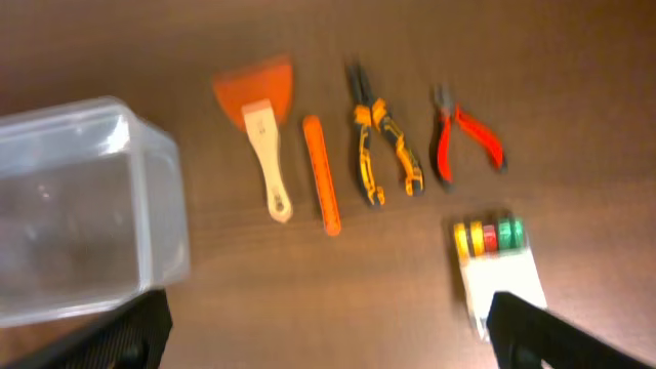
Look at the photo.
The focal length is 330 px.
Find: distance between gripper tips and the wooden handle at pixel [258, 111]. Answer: 31.0 cm.
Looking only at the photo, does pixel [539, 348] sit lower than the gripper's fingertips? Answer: Yes.
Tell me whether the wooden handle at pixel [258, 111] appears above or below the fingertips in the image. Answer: Above.
